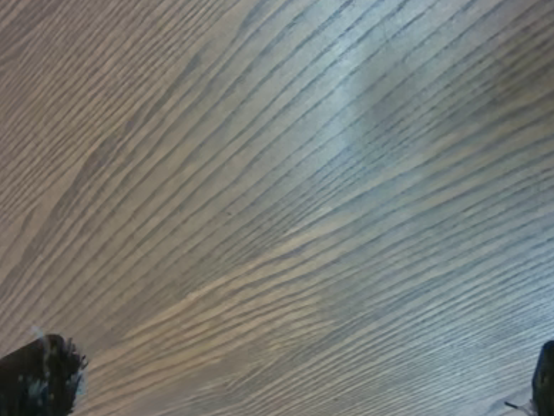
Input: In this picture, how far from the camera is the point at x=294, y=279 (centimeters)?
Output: 30.8 cm
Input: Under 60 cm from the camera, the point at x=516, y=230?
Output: yep
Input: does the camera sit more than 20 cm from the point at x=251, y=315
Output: yep
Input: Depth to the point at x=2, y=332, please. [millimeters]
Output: 431 mm
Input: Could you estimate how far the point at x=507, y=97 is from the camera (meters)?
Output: 0.225 m
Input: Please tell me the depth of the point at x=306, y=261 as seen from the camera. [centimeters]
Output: 30.0 cm
